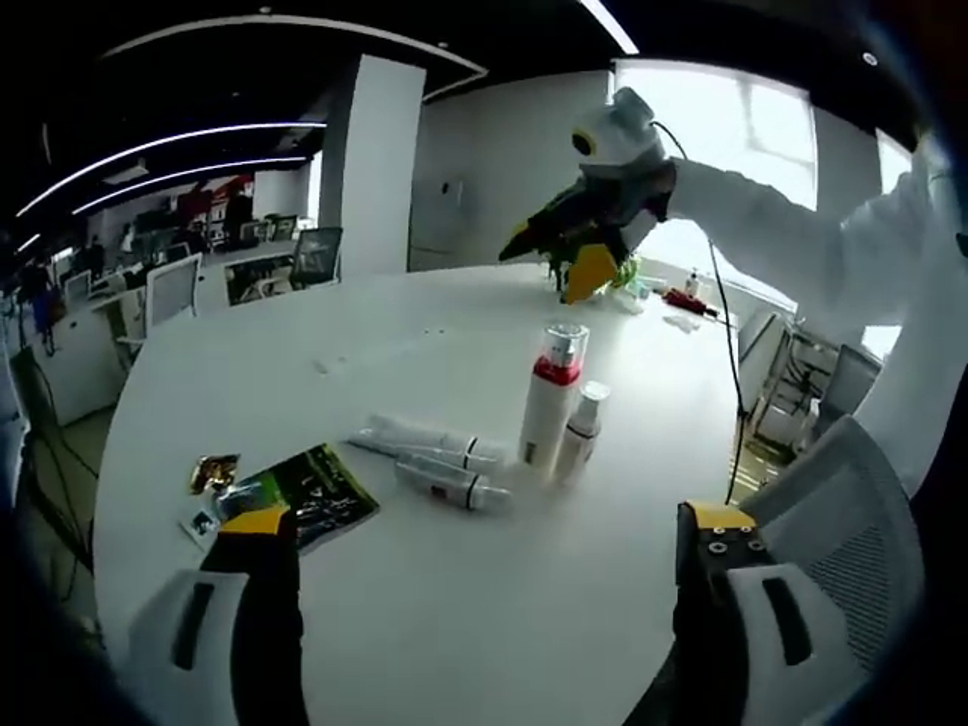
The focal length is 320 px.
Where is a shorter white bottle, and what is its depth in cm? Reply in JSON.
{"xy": [583, 427], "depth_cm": 27.8}
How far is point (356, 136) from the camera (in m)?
2.121
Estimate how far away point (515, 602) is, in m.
0.200
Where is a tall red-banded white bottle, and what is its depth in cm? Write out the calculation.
Pixel: (555, 374)
Edges: (527, 392), (572, 402)
Apparent span = sqrt((572 - 527)^2 + (402 - 392)^2) = 46 px
Physical span ≈ 4.3 cm
Depth = focal length * physical span / apparent span = 320 * 4.3 / 46 = 29.9 cm
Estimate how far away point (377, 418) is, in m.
0.384
